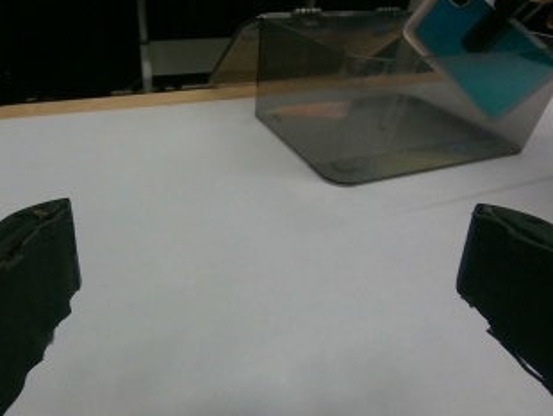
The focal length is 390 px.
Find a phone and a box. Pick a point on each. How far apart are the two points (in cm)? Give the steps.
Phone: at (498, 75), depth ≈ 29.7 cm
Box: at (359, 104), depth ≈ 26.8 cm
Gap across the image ≈ 12.1 cm
Depth gap = 29.7 - 26.8 = 2.9 cm
Straight-line distance = √(gap across the image² + depth gap²) = √(12.1² + 2.9²) = 12.4 cm
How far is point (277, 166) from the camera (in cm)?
32.8
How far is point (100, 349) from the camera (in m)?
0.18
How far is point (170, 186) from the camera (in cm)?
29.8
